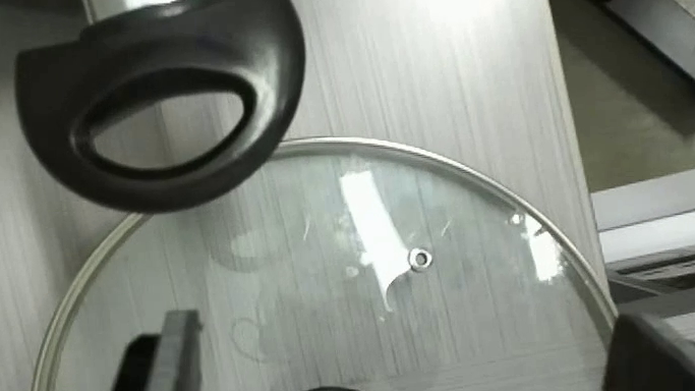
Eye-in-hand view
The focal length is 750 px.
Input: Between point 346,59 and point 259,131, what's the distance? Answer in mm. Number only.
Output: 112
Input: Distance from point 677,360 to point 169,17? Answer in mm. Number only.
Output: 151
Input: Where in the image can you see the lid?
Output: 494,366
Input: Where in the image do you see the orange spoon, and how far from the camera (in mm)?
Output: not visible
